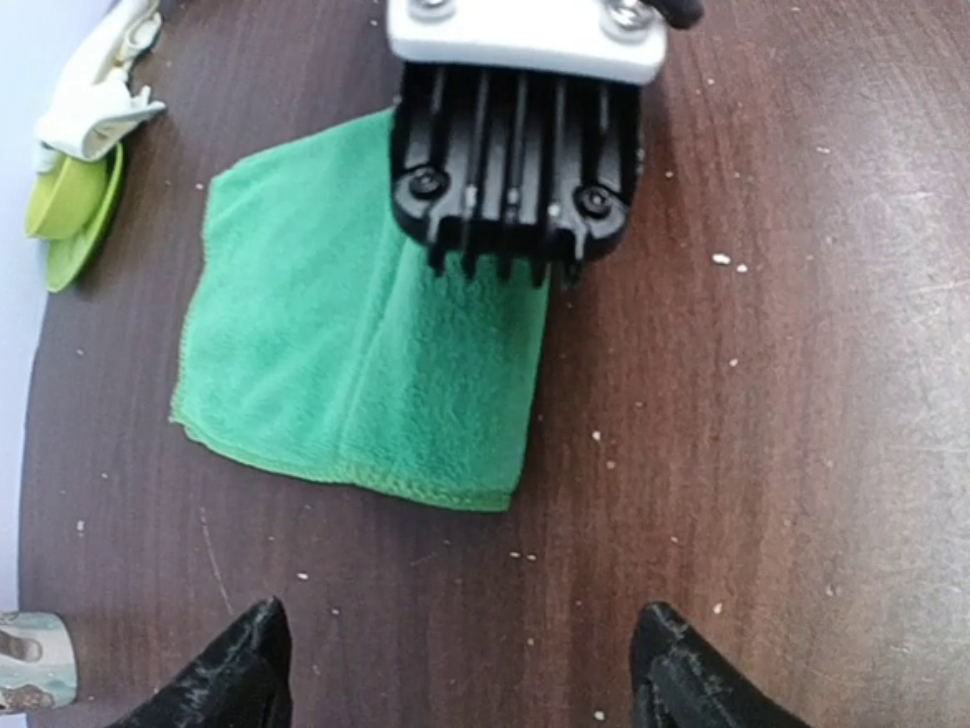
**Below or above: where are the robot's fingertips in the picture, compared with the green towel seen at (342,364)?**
Below

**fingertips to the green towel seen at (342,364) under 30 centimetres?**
Yes

